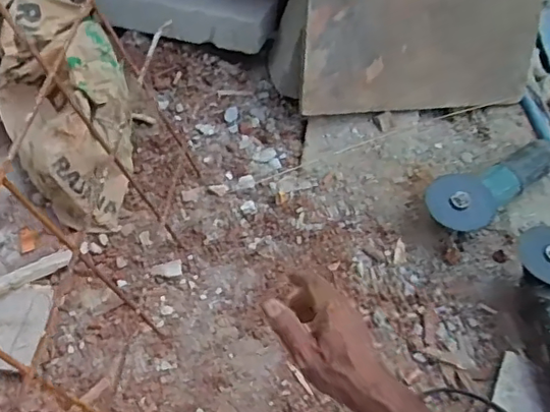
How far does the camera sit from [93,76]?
0.939 meters

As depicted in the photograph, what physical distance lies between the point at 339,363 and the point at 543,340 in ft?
1.317

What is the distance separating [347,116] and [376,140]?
7.1 cm

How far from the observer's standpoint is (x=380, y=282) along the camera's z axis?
0.940m

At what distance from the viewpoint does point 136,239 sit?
94.4cm

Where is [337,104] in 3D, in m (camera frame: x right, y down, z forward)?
(0.112, -0.184, 1.067)

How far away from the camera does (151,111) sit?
3.678 feet

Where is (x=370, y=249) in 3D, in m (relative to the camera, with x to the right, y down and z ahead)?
(0.152, 0.070, 0.959)

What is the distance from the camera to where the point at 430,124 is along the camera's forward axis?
108.6 centimetres

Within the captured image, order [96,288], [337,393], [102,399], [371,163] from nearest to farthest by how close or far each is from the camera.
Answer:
[337,393], [102,399], [96,288], [371,163]

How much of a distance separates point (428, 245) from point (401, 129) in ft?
0.744

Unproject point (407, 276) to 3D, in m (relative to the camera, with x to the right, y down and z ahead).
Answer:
(0.207, 0.110, 0.941)

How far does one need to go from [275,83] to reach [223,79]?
0.343ft

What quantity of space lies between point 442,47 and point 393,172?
0.242m

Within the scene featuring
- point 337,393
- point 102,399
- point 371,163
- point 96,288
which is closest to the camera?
point 337,393

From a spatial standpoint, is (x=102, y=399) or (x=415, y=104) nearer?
(x=102, y=399)

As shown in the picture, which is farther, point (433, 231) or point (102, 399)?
point (433, 231)

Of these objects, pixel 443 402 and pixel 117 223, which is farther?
pixel 117 223

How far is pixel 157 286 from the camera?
35.32 inches

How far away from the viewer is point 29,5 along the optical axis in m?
0.971

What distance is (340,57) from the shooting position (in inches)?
39.34

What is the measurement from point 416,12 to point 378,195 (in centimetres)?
31.6

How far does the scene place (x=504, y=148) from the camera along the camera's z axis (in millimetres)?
1067
